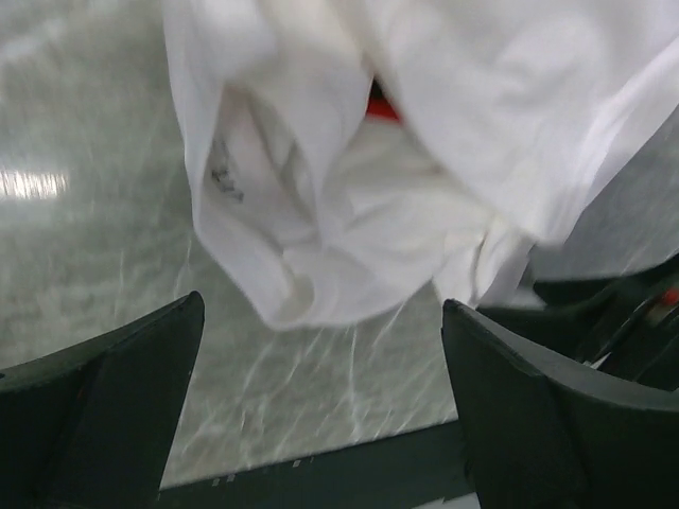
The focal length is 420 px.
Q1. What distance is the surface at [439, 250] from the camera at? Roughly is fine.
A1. 29 cm

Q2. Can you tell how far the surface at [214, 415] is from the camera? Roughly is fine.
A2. 28 cm

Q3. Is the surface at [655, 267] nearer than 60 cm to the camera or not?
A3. Yes

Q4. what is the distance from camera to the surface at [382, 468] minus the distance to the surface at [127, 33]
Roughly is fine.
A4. 21 cm

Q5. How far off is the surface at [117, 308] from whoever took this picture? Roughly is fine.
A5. 22 cm

